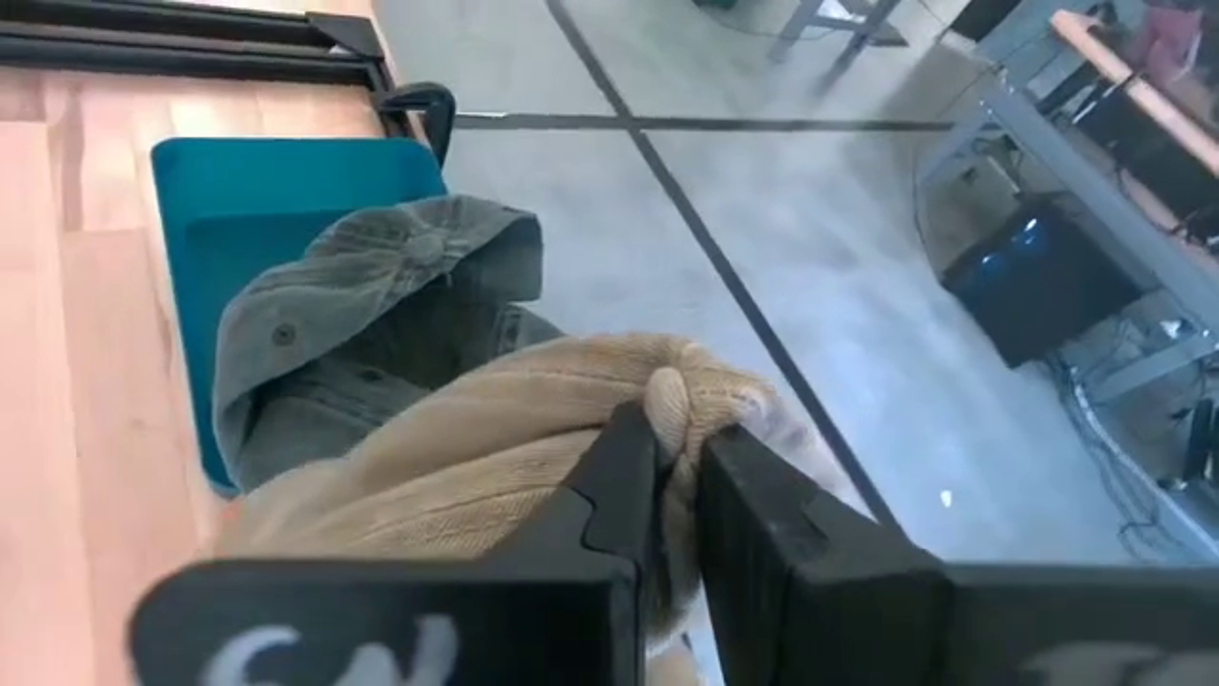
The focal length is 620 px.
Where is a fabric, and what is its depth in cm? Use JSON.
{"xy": [357, 326], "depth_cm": 27.0}
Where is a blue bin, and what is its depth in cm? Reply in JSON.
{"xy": [252, 191], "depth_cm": 45.2}
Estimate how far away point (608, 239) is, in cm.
193.0
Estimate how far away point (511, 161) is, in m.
1.941
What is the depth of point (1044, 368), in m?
2.522
